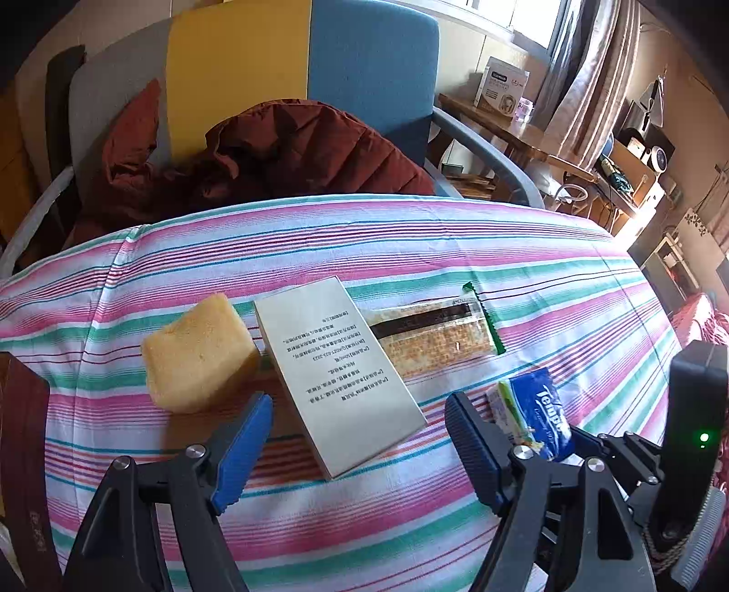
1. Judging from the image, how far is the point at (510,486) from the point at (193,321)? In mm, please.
Straight line: 137 mm.
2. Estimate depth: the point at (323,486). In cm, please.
Roughly 13.7 cm from the viewpoint.
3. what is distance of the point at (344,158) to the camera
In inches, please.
Its depth is about 14.8 in.
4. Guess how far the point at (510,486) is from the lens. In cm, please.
Roughly 6.1 cm from the viewpoint.
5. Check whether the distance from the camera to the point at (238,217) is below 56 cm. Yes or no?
yes
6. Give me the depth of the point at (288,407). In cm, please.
It's 15.9 cm away.
